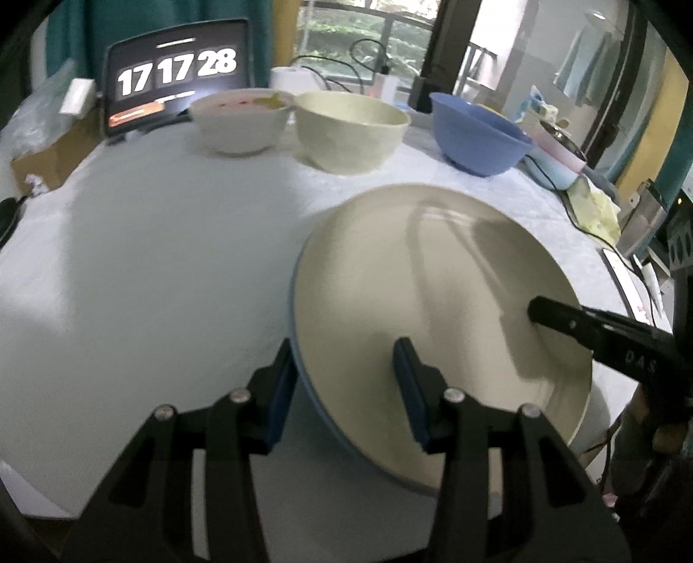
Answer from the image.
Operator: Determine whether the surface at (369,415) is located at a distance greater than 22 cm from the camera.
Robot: No
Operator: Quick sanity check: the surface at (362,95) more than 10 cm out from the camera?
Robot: Yes
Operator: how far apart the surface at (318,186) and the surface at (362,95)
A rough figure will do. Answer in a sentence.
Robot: My estimate is 14 cm.
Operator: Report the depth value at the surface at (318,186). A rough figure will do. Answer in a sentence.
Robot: It's 23 cm away.
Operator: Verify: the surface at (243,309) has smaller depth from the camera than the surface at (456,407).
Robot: No
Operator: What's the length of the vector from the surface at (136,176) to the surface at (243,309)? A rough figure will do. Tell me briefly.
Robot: 22 cm
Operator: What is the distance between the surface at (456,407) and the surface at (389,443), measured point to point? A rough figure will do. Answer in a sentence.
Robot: That's roughly 3 cm.
